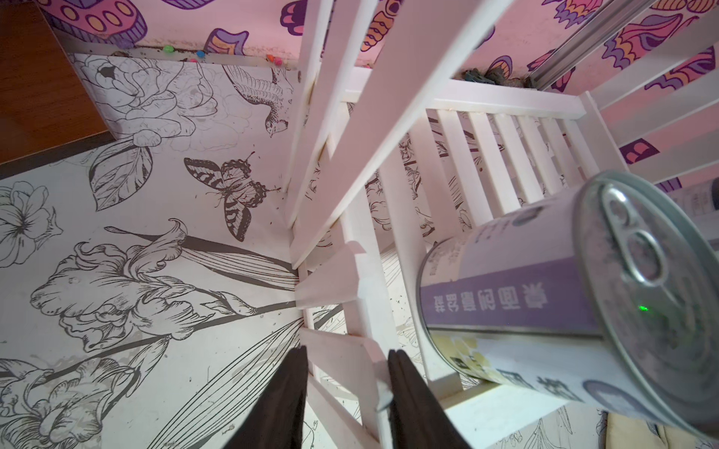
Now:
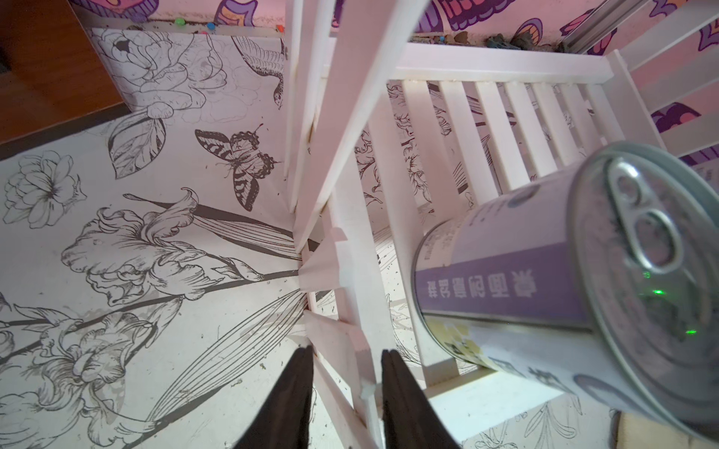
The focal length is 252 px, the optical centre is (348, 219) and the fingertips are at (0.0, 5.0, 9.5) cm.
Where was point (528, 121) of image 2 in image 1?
[516, 150]
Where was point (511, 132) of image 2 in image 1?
[501, 159]
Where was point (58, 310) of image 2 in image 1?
[24, 360]
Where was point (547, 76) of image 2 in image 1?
[530, 110]
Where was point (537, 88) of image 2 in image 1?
[521, 120]
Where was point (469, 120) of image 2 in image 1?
[464, 146]
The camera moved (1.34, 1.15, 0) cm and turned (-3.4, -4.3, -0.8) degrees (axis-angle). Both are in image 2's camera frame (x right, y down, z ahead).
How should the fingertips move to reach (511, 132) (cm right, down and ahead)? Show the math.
In image 1: (501, 159)
Lens distortion: small
Corrected for the turn = (501, 159) rotated by (3.4, 4.3, 0.8) degrees = (532, 142)
Shift in x = 532 - 511 = 21 px
Pixels from centre = 532 - 348 = 184 px
Depth = (focal length * move right - pixels from centre * move ahead) / shift = (252 * 1.34 - 184 * 0) / 21 = (337.68 - 0) / 21 = 337.68 / 21 = 16.1 cm
Right of the camera ≈ 10.5 cm
Down from the camera ≈ -5.3 cm
From the fingertips = (right, down, depth) - fingertips = (10.5, -5.3, 16.1) - (0.0, 5.0, 9.5) = (10.5, -10.3, 6.6) cm
Between the fingers? no
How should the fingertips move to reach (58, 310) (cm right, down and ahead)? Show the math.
In image 1: (24, 360)
Lens distortion: small
Corrected for the turn = (24, 360) rotated by (3.4, 4.3, 0.8) degrees = (76, 326)
Shift in x = 76 - 58 = 18 px
Pixels from centre = 76 - 348 = -272 px
Depth = (focal length * move right - pixels from centre * move ahead) / shift = (252 * 1.34 - (-272) * 0) / 18 = (337.68 - 0) / 18 = 337.68 / 18 = 18.8 cm
Right of the camera ≈ -21.6 cm
Down from the camera ≈ 6.4 cm
From the fingertips = (right, down, depth) - fingertips = (-21.6, 6.4, 18.8) - (0.0, 5.0, 9.5) = (-21.6, 1.4, 9.3) cm
Between the fingers? no
